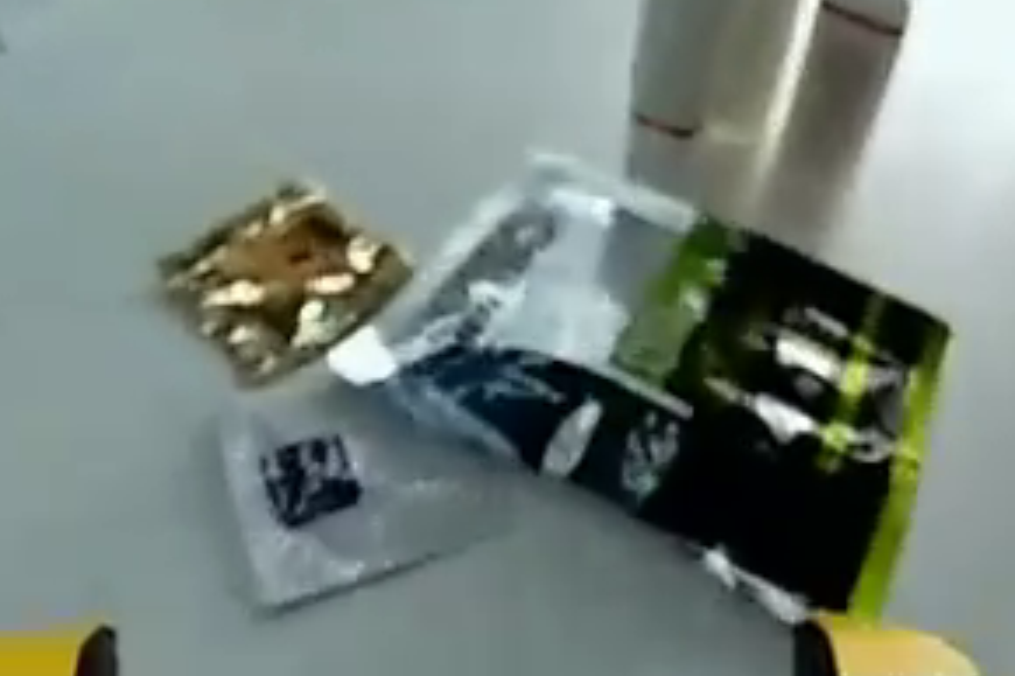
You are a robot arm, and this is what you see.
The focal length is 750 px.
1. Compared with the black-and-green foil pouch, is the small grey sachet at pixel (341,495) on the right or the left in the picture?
left
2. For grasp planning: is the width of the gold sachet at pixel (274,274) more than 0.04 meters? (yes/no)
Yes
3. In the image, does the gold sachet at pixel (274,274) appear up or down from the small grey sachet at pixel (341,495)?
up
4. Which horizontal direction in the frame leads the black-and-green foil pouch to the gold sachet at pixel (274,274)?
left
